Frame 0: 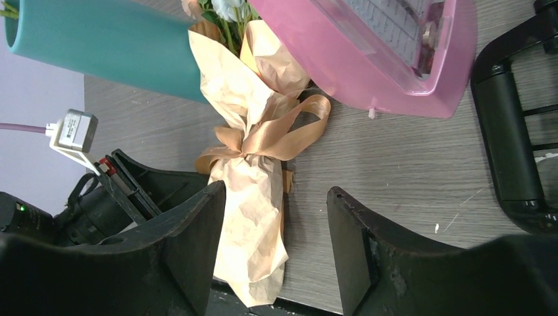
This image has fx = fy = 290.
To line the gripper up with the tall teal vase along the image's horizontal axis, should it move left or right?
Left
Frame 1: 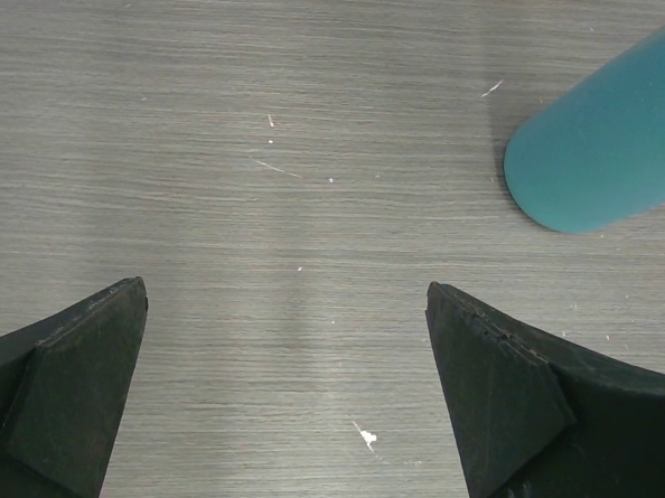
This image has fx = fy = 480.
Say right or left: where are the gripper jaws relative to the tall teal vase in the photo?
Left
